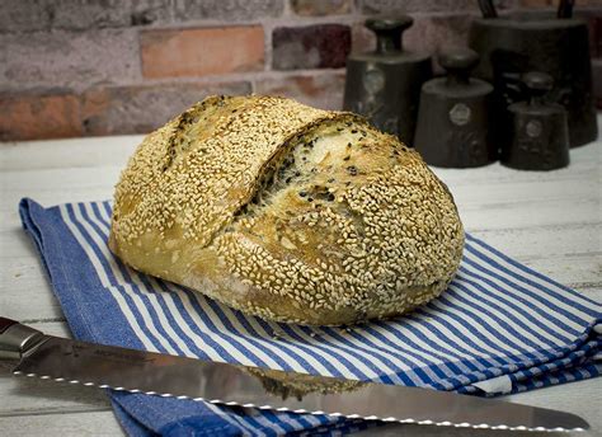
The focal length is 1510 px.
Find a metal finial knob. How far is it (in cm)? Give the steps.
Position in the image: (389, 32)
Opposite edges: (376, 40), (412, 18)
Size in the image = sqrt((412 - 376)**2 + (40 - 18)**2) = 42 px
Physical size ~ 4.1 cm
Distance from the camera = focal length * physical size / size in the image = 1510 * 4.1 / 42 = 147.4 cm
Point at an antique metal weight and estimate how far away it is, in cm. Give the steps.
Position in the image: (539, 55)
Opposite edges: (476, 19), (596, 123)
Size in the image = sqrt((596 - 476)**2 + (123 - 19)**2) = 159 px
Physical size ~ 15.7 cm
Distance from the camera = focal length * physical size / size in the image = 1510 * 15.7 / 159 = 149.1 cm
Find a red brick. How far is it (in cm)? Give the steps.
Position in the image: (145, 104)
Opposite edges: (83, 117), (249, 84)
Size in the image = sqrt((249 - 83)**2 + (117 - 84)**2) = 169 px
Physical size ~ 18.1 cm
Distance from the camera = focal length * physical size / size in the image = 1510 * 18.1 / 169 = 161.7 cm
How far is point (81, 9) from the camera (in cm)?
156.6
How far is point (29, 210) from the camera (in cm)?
130.1
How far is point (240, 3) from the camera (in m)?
1.583
